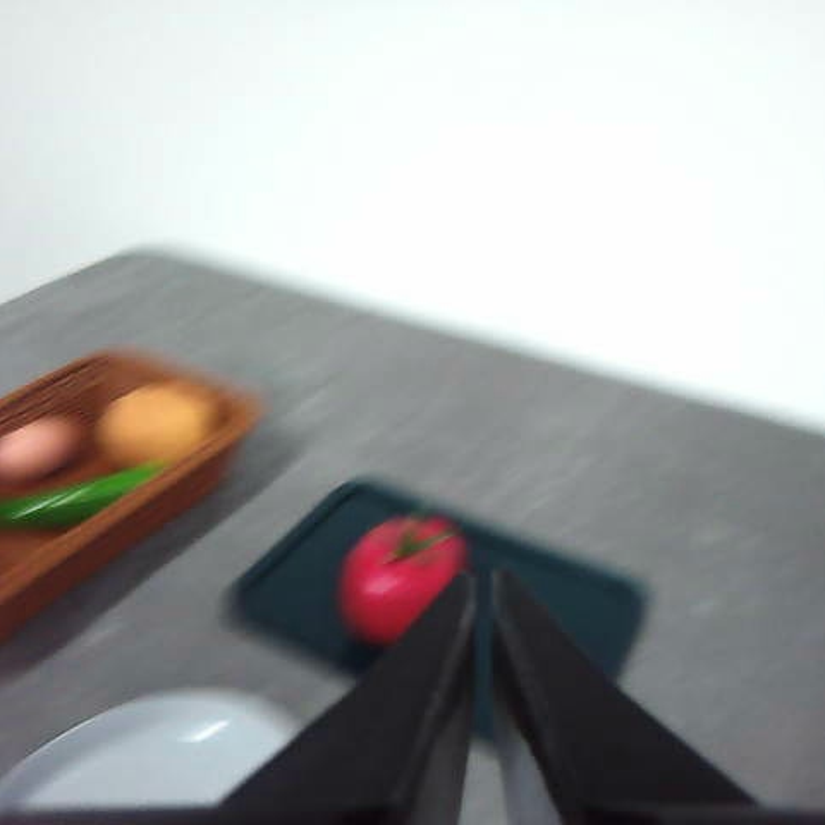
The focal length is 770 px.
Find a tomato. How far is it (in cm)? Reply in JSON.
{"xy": [409, 557], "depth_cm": 49.4}
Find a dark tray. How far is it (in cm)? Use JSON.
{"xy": [284, 593], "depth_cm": 55.1}
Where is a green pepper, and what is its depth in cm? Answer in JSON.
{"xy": [55, 507], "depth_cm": 57.5}
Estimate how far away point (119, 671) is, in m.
0.499
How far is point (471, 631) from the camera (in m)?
0.107
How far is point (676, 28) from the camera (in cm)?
62.8
